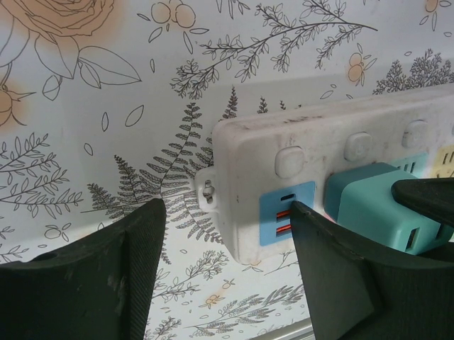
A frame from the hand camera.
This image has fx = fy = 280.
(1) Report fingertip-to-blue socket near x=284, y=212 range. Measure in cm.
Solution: 3.1 cm
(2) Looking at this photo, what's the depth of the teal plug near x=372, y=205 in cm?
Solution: 12.4 cm
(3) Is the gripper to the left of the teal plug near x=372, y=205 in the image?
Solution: yes
